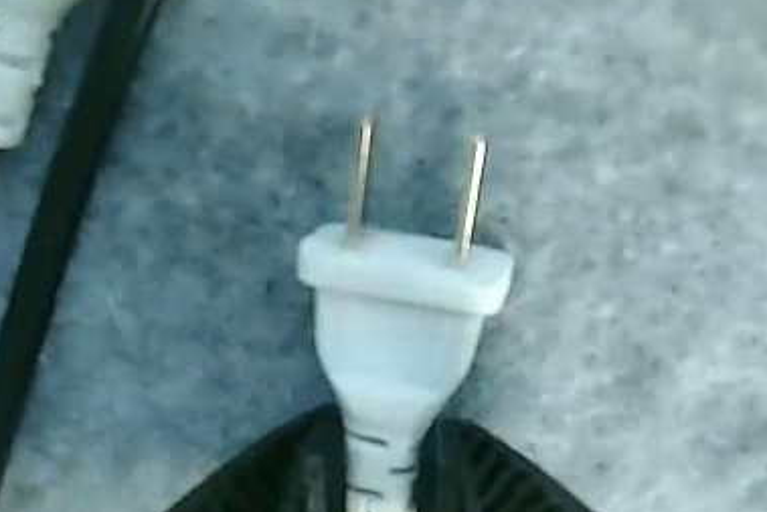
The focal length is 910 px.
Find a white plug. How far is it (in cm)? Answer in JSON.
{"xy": [401, 300], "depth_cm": 10.4}
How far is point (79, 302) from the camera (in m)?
0.114
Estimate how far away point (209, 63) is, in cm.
10.8
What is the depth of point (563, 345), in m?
0.113
